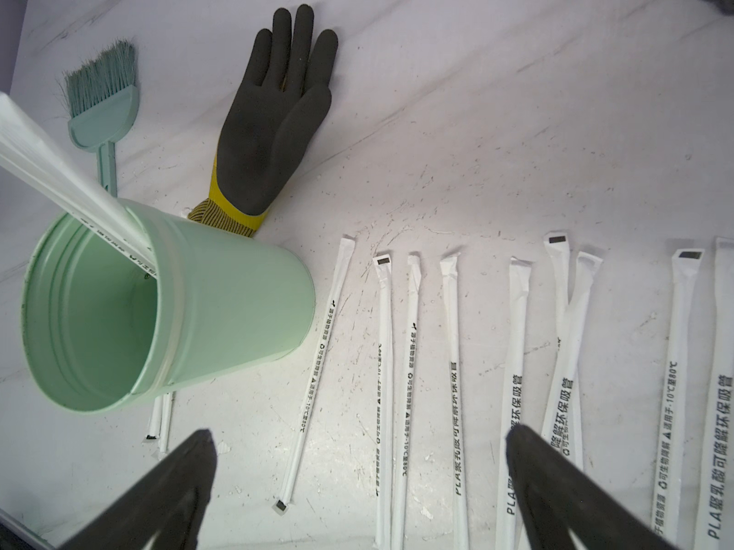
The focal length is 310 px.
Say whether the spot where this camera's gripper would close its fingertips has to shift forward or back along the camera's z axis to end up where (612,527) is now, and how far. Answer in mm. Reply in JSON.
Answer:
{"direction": "back", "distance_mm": 34}

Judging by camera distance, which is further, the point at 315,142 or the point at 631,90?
the point at 315,142

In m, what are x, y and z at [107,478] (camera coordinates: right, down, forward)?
(-0.291, 0.213, 0.340)

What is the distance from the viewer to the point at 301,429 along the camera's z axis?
0.903 ft

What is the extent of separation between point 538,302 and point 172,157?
40.2 cm

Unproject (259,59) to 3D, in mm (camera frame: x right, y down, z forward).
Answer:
(-107, -200, 301)

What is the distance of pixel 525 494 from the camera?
0.291 feet

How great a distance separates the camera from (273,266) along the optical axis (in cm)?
23.4

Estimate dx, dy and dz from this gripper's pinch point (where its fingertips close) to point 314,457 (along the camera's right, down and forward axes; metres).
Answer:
(-0.044, 0.101, 0.177)

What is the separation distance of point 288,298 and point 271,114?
17.2cm

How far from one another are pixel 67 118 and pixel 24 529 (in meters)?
0.50

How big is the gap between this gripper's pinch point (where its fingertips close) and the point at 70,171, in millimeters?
158

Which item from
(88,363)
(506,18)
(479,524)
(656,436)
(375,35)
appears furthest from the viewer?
(375,35)

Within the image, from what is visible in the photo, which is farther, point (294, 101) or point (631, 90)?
point (294, 101)

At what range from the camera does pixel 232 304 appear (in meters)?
0.18

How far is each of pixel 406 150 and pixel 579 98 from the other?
5.24 inches

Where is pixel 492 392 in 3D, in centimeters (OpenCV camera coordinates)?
(9.5, 8.2, 23.8)

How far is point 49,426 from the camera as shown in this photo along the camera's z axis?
1.228ft

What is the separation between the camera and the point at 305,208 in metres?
0.29

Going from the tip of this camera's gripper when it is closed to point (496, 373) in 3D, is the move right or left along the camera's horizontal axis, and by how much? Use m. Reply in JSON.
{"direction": "right", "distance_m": 0.100}

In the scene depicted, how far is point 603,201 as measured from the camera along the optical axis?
22.7 centimetres

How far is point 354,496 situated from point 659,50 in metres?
0.39

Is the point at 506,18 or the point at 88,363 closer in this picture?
the point at 88,363

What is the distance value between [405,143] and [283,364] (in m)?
0.22

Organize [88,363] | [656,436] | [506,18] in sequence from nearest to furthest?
[88,363], [656,436], [506,18]

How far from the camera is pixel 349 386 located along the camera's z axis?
0.884 ft

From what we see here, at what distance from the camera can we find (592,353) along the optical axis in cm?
22.2
